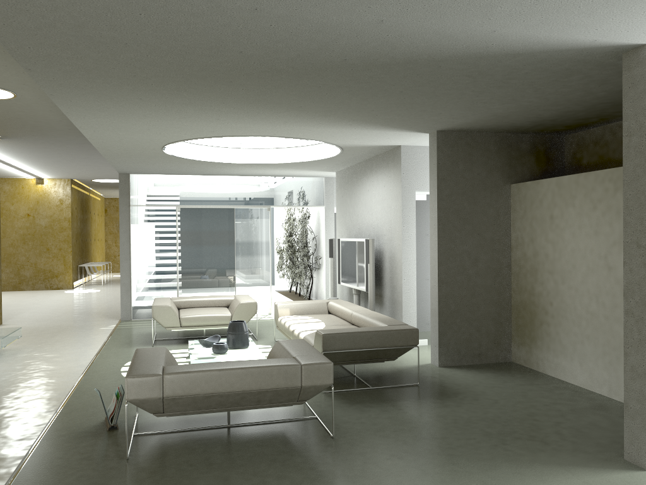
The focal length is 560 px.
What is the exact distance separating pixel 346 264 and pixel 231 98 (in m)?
4.74

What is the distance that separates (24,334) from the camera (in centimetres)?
890

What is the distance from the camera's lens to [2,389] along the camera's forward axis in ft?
18.5

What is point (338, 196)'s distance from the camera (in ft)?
33.7

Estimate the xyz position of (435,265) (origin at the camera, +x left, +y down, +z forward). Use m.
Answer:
(-1.30, 0.27, 6.44)

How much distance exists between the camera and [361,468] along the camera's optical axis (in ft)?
12.0

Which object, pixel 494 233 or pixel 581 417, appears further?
pixel 494 233

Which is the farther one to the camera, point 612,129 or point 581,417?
point 612,129

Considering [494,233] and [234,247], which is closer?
[494,233]

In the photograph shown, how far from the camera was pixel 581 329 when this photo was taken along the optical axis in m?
5.49

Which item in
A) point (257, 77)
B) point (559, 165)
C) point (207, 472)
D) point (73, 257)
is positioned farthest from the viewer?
point (73, 257)

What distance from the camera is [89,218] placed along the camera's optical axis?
20081 mm

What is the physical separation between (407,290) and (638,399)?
393 centimetres

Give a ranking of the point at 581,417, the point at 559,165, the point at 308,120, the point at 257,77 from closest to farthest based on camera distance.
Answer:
1. the point at 257,77
2. the point at 581,417
3. the point at 308,120
4. the point at 559,165

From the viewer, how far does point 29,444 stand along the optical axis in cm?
412

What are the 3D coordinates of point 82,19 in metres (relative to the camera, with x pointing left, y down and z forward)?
(1.31, -1.21, 3.04)

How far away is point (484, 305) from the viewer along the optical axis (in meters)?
6.55

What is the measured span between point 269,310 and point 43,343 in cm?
413

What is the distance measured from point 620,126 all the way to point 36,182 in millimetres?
15616

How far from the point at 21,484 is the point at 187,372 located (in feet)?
3.86

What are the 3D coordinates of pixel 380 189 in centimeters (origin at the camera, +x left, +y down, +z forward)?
(-84, -78, 815)

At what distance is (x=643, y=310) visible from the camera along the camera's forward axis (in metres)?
3.57

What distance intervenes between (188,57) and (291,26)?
886 mm
